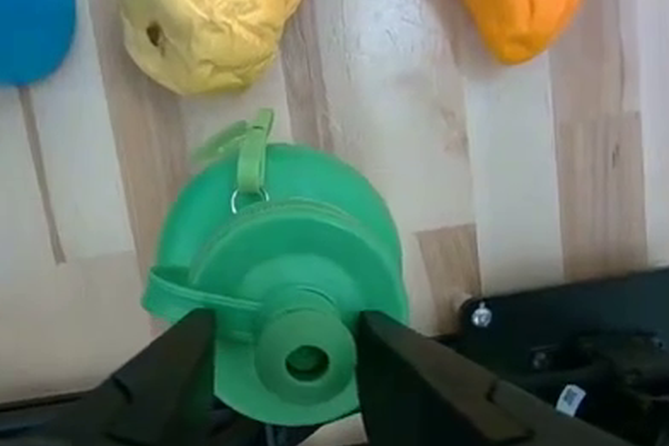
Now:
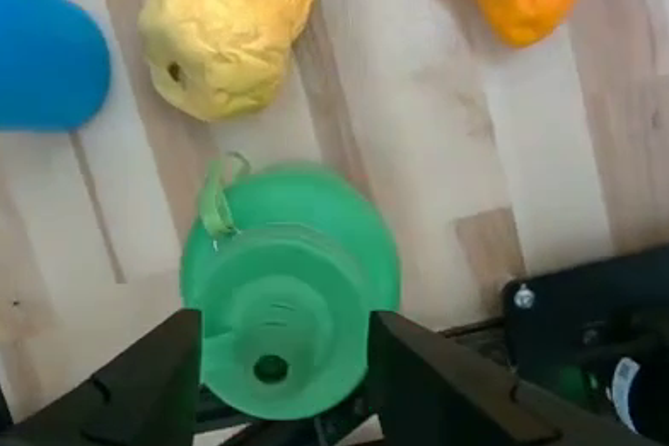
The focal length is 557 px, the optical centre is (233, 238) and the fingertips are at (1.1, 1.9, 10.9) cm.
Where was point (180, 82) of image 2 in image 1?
[158, 48]
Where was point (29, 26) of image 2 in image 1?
out of view
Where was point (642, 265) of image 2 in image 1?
[591, 294]
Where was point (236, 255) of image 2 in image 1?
[261, 223]
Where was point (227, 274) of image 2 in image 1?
[248, 244]
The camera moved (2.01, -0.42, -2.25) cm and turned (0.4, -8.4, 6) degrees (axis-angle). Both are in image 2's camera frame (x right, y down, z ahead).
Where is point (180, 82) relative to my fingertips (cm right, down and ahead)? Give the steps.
In image 1: (158, 48)
Lens distortion: small
With the camera's turn undone = (158, 48) rotated by (-0.4, 8.4, -6) degrees = (221, 59)
Disparity in x = 221 − 180 = 41 px
Pixels from centre = 221 − 233 = -12 px
Depth = (focal length × move right − pixels from centre × move ahead) ÷ disparity = (557 × 2.01 − (-12) × (-2.25)) ÷ 41 = (1119.57 − 27) ÷ 41 = 1092.57 ÷ 41 = 26.6 cm
Right of the camera = (x − centre x) × depth ÷ focal length = (180 − 233) × 26.6 ÷ 557 = -2.5 cm
Down from the camera = (y − centre y) × depth ÷ focal length = (82 − 238) × 26.6 ÷ 557 = -7.4 cm
Offset = (right, down, depth) − fingertips = (-2.5, -7.4, 26.6) − (1.1, 1.9, 10.9) = (-3.6, -9.3, 15.7) cm
Would closing now pinch that exact spot? no
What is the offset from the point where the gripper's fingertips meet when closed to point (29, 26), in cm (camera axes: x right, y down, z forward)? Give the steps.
In image 1: out of view, so can't triangulate
Estimated depth ≈ 21.7 cm
Right of the camera = (x − centre x) × depth ÷ focal length = (29 − 233) × 21.7 ÷ 557 = -7.9 cm
Down from the camera = (y − centre y) × depth ÷ focal length = (26 − 238) × 21.7 ÷ 557 = -8.3 cm
Offset = (right, down, depth) − fingertips = (-7.9, -8.3, 21.7) − (1.1, 1.9, 10.9) = (-9.0, -10.2, 10.8) cm
Would closing now pinch that exact spot? no
